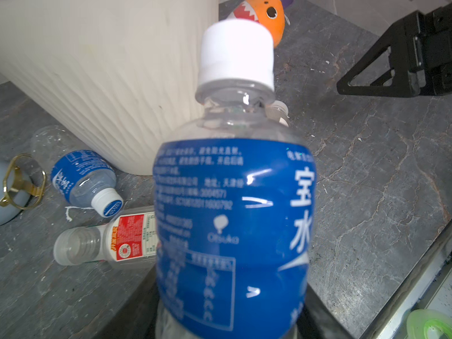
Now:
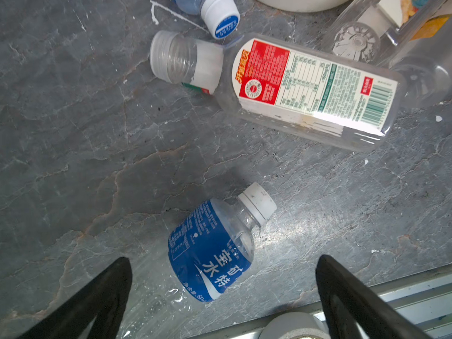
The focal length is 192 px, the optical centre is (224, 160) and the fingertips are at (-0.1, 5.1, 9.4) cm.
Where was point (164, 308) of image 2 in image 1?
out of view
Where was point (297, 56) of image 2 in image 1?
[149, 216]
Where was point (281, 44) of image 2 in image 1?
[138, 212]
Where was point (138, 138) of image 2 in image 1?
[53, 329]
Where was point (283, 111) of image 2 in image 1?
[151, 257]
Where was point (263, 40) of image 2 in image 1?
[126, 214]
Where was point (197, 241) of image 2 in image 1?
out of view
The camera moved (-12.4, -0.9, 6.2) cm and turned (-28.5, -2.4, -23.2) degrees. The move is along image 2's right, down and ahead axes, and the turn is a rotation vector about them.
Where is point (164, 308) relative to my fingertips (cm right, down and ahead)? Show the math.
Same point in image 1: out of view, so can't triangulate
Estimated depth ≈ 19.8 cm
Right of the camera ≈ -6.3 cm
Down from the camera ≈ 14.4 cm
From the fingertips = (right, down, depth) - fingertips = (-6.3, 14.4, 19.8) - (-0.1, 5.1, 9.4) = (-6.2, 9.3, 10.4) cm
Is that point where the fingertips would close? no
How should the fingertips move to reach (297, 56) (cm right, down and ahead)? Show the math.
Same point in image 1: (149, 216)
Lens distortion: small
Corrected for the turn = (149, 216) rotated by (28.5, 2.4, 23.2) degrees = (160, 88)
Shift in x = 160 - 297 = -137 px
Pixels from centre = 160 - 224 = -64 px
Depth = (focal length * move right - pixels from centre * move ahead) / shift = (192 * (-12.4) - (-64) * 6.2) / (-137) = (-2380.8 - (-396.8)) / (-137) = -1984 / (-137) = 14.5 cm
Right of the camera ≈ 5.5 cm
Down from the camera ≈ -7.4 cm
From the fingertips = (right, down, depth) - fingertips = (5.5, -7.4, 14.5) - (-0.1, 5.1, 9.4) = (5.6, -12.5, 5.1) cm
Is that point where the fingertips would close? no
